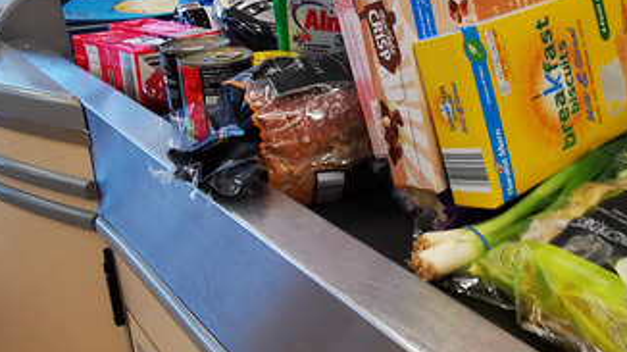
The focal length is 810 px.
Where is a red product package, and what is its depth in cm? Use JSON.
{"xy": [156, 29], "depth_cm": 104.0}
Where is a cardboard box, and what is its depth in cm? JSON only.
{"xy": [447, 2], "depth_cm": 64.5}
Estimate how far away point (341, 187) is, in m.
0.741
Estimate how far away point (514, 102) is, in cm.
62.6
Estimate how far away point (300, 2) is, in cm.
87.5
